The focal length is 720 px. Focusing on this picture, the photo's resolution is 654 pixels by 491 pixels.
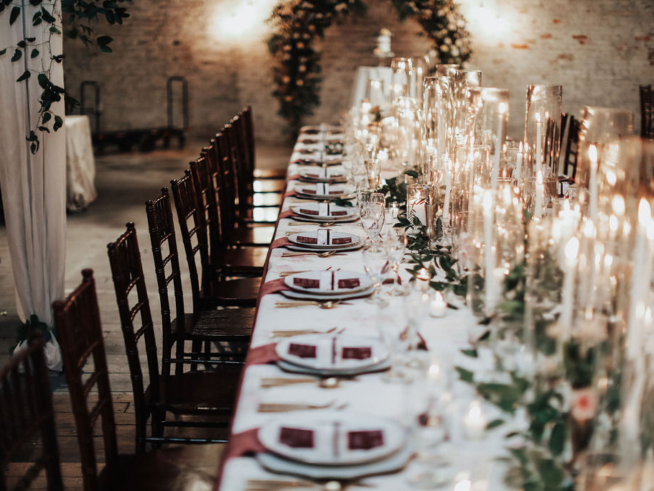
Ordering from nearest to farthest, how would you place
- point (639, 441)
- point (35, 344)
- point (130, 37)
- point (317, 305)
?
point (639, 441) → point (35, 344) → point (317, 305) → point (130, 37)

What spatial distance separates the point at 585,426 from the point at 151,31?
10.6 metres

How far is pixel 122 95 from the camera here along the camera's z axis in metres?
10.9

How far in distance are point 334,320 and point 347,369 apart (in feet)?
1.15

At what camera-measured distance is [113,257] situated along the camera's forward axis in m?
2.00

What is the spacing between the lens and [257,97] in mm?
10844

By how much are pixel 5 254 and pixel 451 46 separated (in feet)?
20.7

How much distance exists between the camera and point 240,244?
157 inches

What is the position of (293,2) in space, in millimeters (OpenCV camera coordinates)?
(-446, -3209, 9472)

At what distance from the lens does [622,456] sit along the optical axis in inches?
42.7

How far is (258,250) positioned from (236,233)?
0.33 meters

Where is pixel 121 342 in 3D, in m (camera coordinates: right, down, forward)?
(-1.07, 0.51, 3.75)

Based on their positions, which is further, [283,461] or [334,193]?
[334,193]

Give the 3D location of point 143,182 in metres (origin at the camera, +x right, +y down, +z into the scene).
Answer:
(-2.08, -0.71, 8.18)

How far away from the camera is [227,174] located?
14.4ft

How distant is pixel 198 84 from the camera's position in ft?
35.7

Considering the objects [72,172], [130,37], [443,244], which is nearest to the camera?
[443,244]

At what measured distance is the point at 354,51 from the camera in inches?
417

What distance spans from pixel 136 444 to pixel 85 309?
2.12 feet

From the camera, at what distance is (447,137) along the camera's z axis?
3.29 m

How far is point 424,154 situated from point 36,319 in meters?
1.94

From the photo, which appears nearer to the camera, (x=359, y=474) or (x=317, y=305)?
(x=359, y=474)

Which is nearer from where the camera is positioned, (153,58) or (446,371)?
(446,371)
